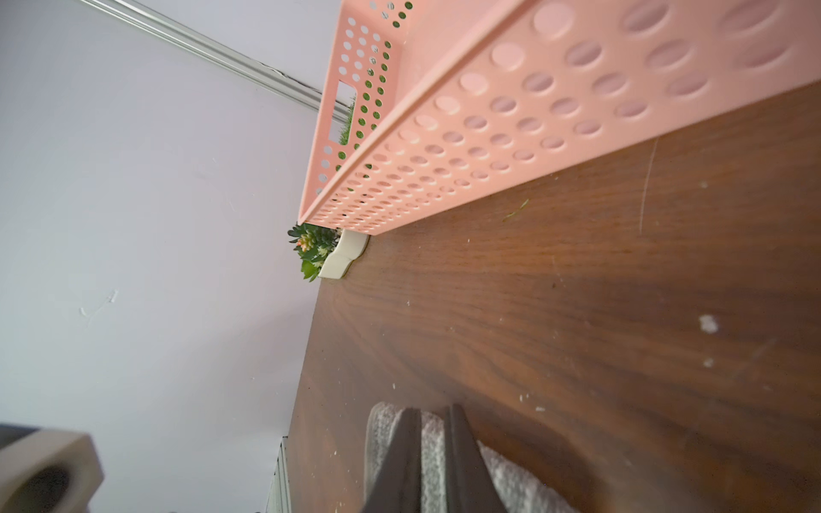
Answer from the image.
Prompt: Along the hand's up/down axis, how far is the cloth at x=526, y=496 from the gripper's pointing line? Tell me briefly.
Response: Roughly 3.8 cm down.

Prompt: Hand frame: the pink perforated basket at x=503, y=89's up/down offset from the tool axis? Tell me briefly.
Response: 9.2 cm up in the tool frame.

Prompt: How far are the fingers' ends from the white succulent pot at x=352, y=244? Tell me briefly.
Response: roughly 31.7 cm

Prompt: Still short of the pink perforated basket after the jaws advance 7.1 cm straight ahead? Write 1 for yes and 0 for no.
Response: 0

Prompt: Work out how far left or right the pink perforated basket is from the claw. Tell me briefly.
Response: Around 2.7 cm right.

